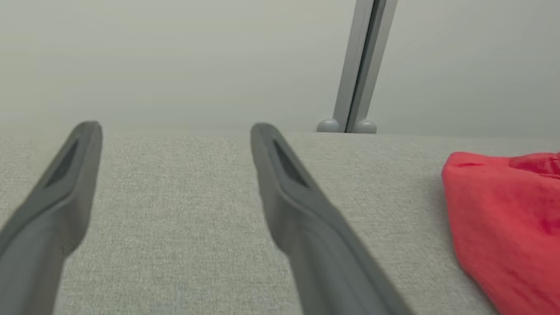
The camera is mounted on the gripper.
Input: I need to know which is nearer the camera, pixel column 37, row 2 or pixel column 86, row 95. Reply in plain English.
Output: Pixel column 37, row 2 is nearer the lens.
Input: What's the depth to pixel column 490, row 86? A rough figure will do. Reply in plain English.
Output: That's 0.80 meters.
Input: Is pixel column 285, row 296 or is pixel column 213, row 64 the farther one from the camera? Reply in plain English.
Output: Pixel column 213, row 64 is the farther one.
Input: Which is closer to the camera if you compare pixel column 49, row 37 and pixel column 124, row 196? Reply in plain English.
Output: The closer one is pixel column 124, row 196.
